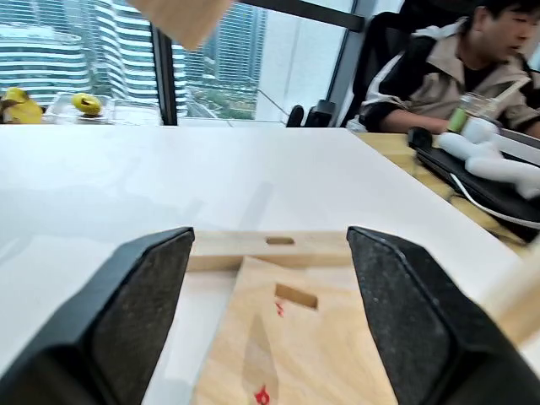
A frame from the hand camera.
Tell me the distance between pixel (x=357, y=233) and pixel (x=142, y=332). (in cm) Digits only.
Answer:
7.5
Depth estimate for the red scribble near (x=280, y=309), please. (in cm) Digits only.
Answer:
19.8
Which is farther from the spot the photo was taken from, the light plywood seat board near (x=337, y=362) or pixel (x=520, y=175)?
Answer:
pixel (x=520, y=175)
